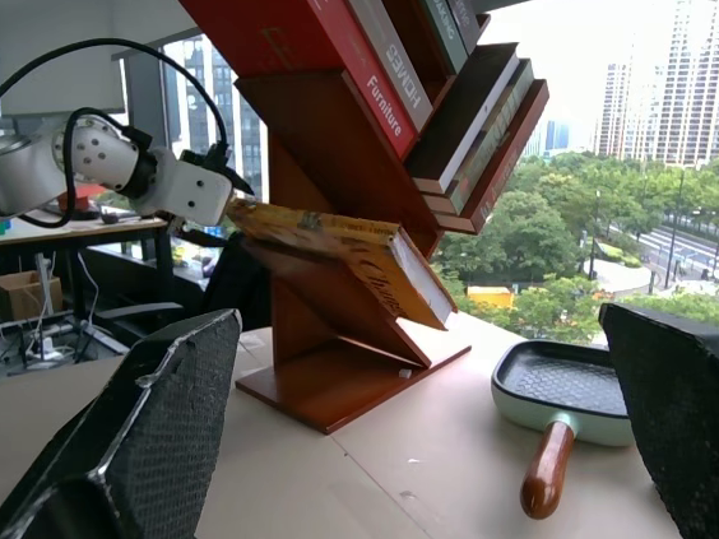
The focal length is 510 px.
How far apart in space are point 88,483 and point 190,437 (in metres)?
0.022

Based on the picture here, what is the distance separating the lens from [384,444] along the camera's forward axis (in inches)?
18.95

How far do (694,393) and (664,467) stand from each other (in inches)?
0.59

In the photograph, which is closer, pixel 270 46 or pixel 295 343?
pixel 270 46

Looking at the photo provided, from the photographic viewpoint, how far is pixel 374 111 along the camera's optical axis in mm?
446

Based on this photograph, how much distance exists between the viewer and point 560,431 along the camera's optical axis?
421mm

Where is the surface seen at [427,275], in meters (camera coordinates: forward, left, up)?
(0.470, -0.064, -0.006)

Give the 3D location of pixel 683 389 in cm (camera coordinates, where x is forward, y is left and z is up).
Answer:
(7.3, -4.8, -1.8)

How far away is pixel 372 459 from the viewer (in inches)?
18.02

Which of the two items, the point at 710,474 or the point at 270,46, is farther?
the point at 270,46

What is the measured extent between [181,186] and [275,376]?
0.867 ft

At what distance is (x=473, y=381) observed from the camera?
1.968 ft

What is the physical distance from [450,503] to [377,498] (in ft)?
0.192

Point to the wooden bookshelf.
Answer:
[342, 384]

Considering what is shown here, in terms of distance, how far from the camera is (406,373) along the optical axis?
0.606m

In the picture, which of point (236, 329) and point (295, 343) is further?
point (295, 343)

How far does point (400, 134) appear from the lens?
0.478m

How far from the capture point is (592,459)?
0.443 m
